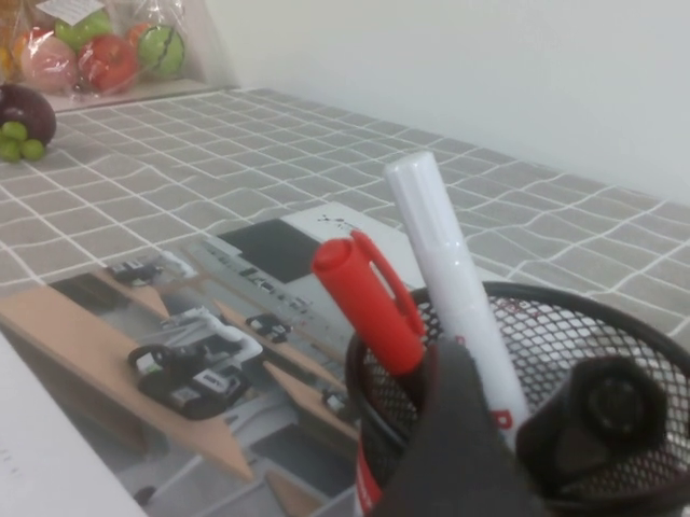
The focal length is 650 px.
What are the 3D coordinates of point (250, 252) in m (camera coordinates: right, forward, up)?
(-0.052, 0.391, 0.008)

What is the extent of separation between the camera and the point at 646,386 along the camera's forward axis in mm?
104

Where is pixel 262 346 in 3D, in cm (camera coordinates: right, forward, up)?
(-3.5, 30.4, -3.8)

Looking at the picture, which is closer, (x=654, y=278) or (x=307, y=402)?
(x=307, y=402)

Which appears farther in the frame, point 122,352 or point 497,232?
point 497,232

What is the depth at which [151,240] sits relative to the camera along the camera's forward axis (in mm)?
446

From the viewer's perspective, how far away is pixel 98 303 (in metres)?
0.333

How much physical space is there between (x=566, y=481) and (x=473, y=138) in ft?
2.043

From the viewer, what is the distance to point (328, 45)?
83.0 cm

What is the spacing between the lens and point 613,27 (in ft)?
1.886

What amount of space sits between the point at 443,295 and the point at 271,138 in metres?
0.554

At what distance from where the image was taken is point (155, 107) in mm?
813

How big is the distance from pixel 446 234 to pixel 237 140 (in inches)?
21.58

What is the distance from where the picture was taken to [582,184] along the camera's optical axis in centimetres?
60.4

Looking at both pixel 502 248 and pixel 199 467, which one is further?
pixel 502 248

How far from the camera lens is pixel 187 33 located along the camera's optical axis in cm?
102.4

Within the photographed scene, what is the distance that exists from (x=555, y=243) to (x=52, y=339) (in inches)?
13.61

